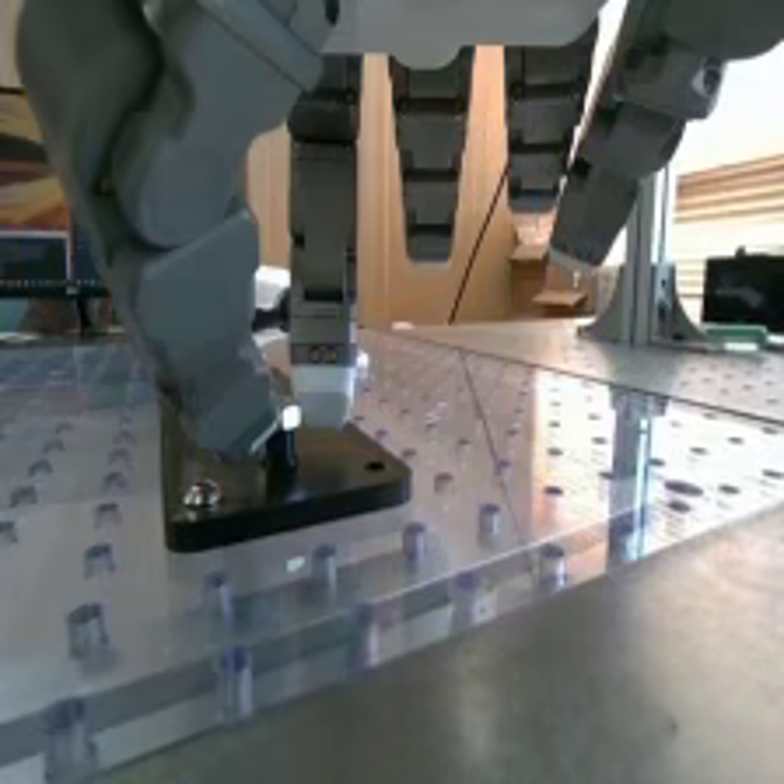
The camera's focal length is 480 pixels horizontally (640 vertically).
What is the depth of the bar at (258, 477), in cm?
13.7
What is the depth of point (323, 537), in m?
0.125
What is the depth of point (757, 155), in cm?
220.8
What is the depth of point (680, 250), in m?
2.506
